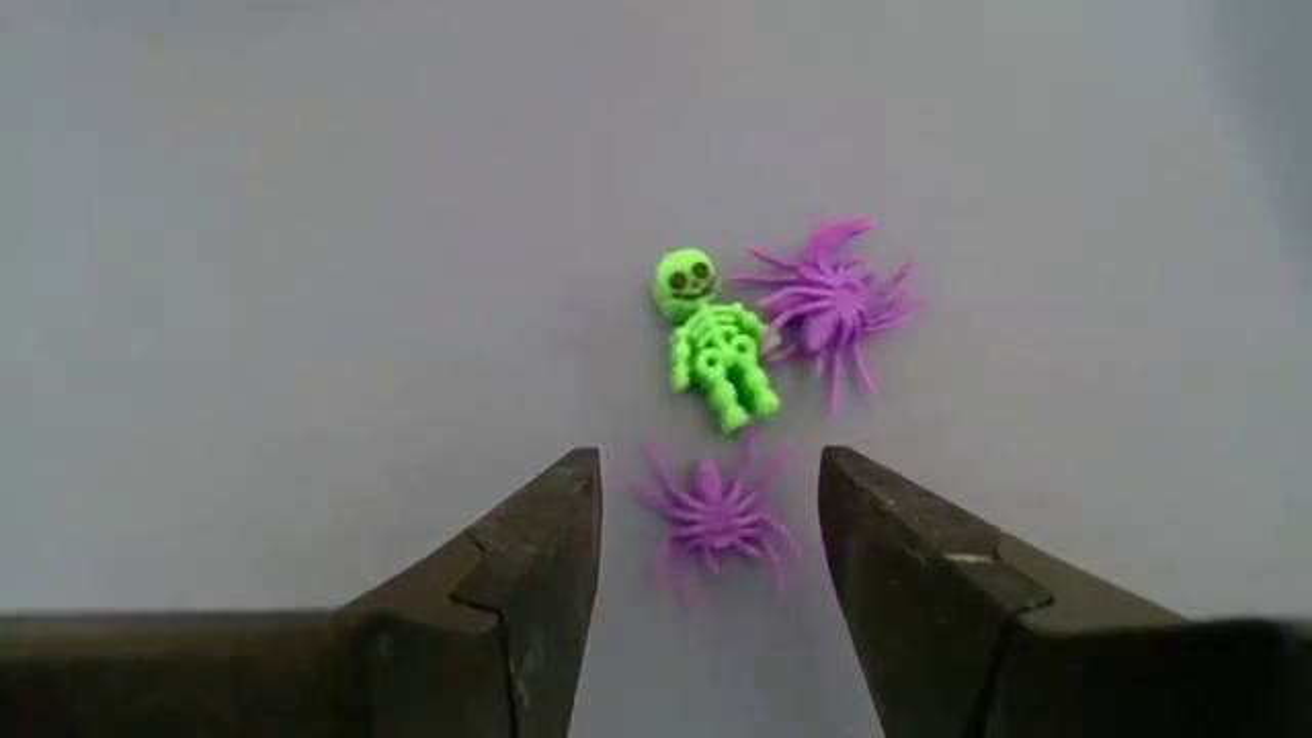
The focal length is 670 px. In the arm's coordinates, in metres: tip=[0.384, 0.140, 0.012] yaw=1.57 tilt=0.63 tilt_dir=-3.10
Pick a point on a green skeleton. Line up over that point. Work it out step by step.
Green skeleton: at (714, 351)
Going straight down, the gripper lands at: (718, 489)
Gap right in the image: about -0.001 m
Gap up in the image: about 0.024 m
Image right, in the arm's axes = (cos(yaw), sin(yaw)) = (cos(1.57), sin(1.57)) = (0.001, 1.000)
Image up, in the arm's axes = (-sin(yaw), cos(yaw)) = (-1.000, 0.001)
Move = gap right * image right + gap up * image up = -0.001 * (0.001, 1.000) + 0.024 * (-1.000, 0.001) = (-0.024, -0.001) m
Goal = tip + move = (0.384, 0.140) + (-0.024, -0.001) = (0.360, 0.139) m
Length of the move = sqrt((-0.024)^2 + (-0.001)^2) = 0.024 m
Lined up to begin with (within 0.02 m)? 0.024 >= 0.02, so no
